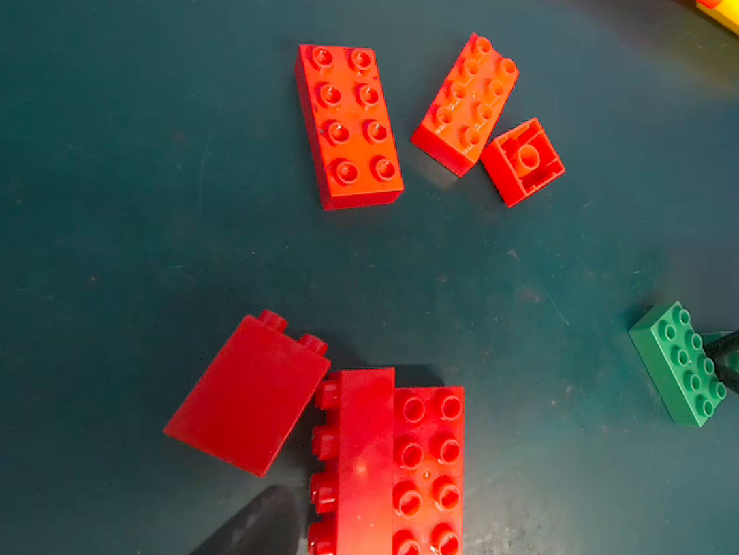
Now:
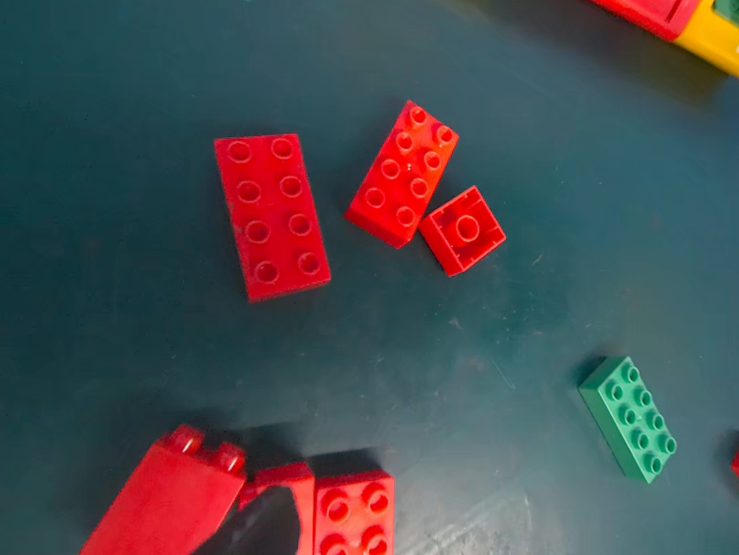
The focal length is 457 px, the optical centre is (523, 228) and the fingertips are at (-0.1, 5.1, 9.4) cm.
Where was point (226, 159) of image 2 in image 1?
[310, 64]
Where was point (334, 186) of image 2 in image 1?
[400, 110]
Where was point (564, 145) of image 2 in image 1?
[610, 98]
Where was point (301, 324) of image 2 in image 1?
[371, 235]
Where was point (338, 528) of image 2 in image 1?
[411, 428]
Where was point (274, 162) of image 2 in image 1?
[353, 71]
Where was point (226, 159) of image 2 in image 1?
[310, 64]
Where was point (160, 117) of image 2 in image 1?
[244, 24]
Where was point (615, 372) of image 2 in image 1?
[666, 314]
